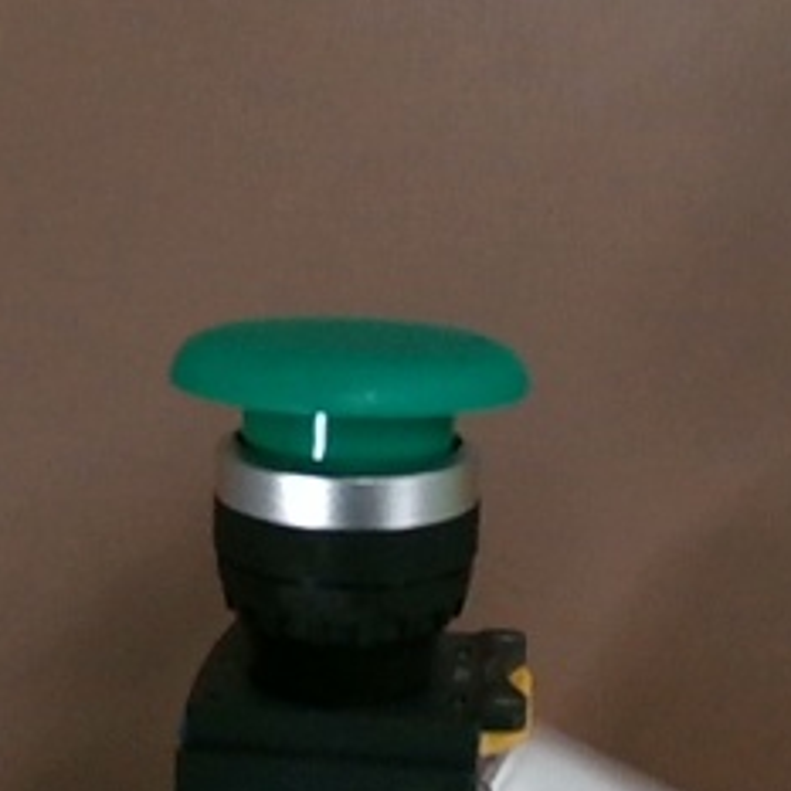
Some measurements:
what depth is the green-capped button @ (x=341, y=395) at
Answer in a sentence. Seen from the camera, the green-capped button @ (x=341, y=395) lies at a depth of 136 mm.
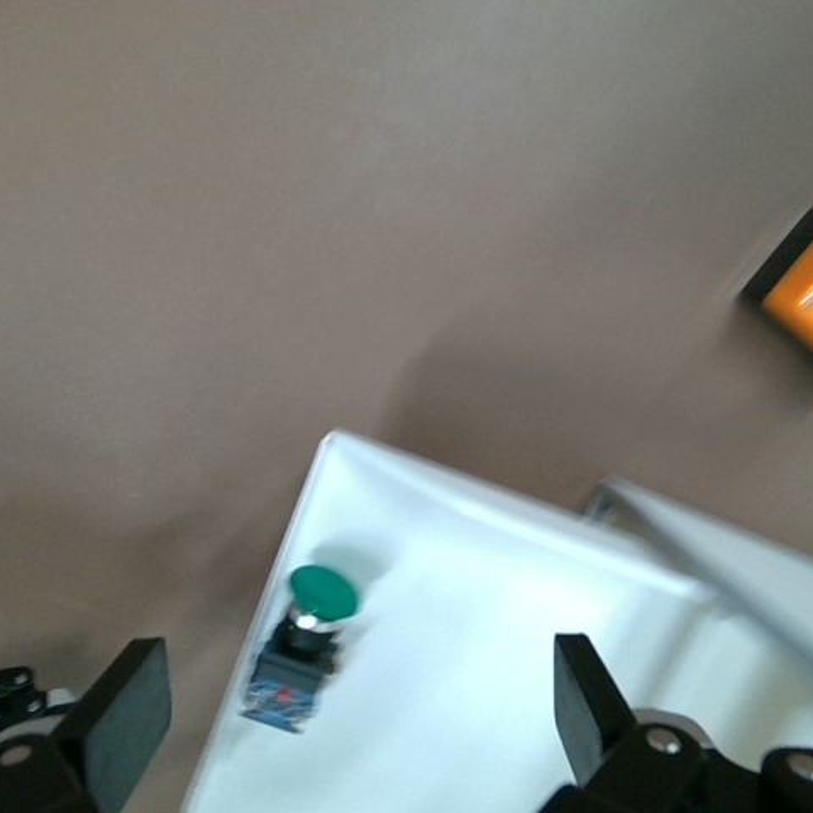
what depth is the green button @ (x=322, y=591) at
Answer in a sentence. Seen from the camera, the green button @ (x=322, y=591) lies at a depth of 340 mm.
